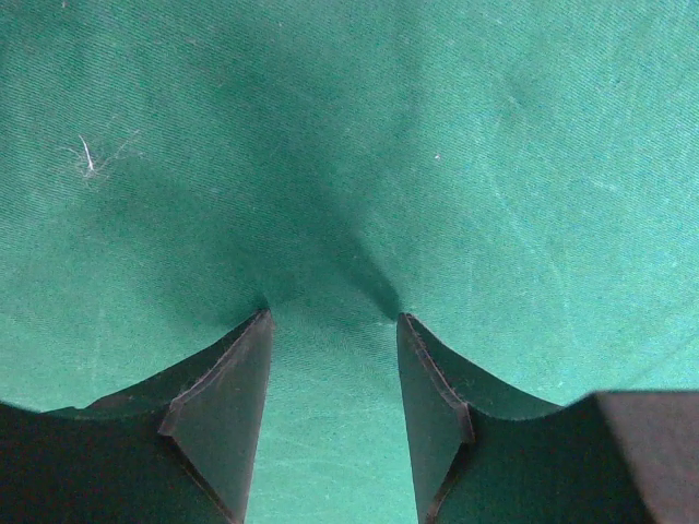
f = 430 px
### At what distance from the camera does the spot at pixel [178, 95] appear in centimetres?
11.6 cm.

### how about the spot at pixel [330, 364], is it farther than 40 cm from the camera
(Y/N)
N.

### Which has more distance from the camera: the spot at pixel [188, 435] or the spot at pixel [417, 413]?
The spot at pixel [417, 413].

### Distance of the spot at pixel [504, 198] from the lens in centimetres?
13.9 cm.

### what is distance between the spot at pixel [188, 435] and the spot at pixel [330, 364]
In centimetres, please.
9.0 cm.

